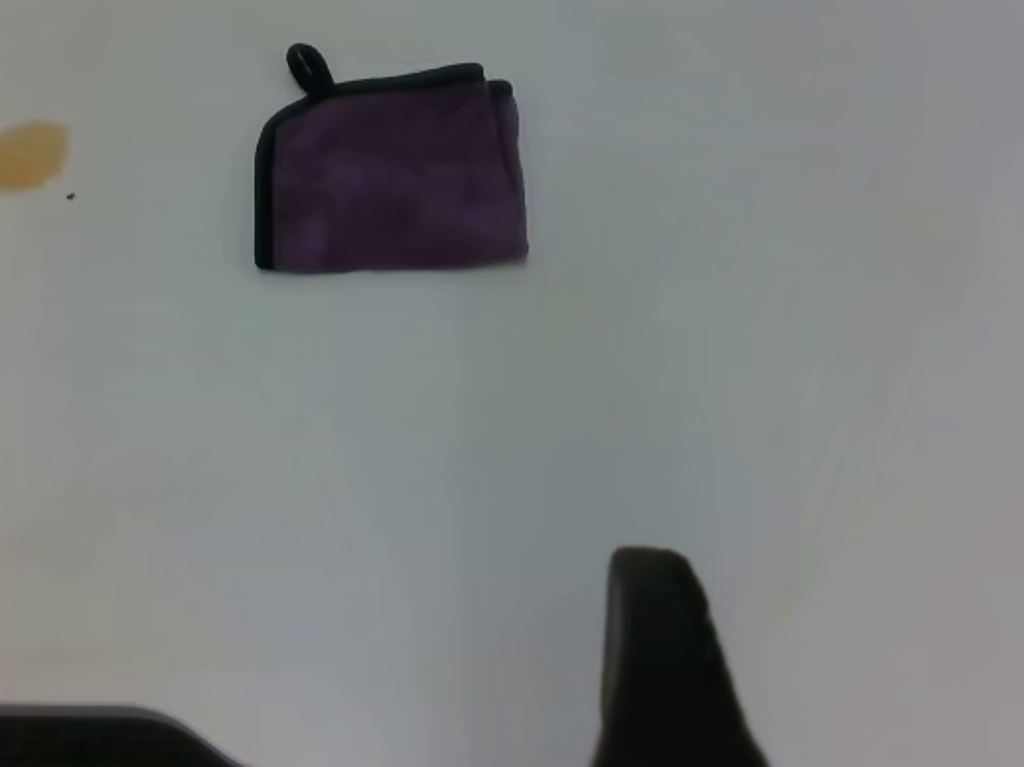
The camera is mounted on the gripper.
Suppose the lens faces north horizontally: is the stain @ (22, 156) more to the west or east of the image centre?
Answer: west
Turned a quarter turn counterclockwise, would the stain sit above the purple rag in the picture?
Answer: no
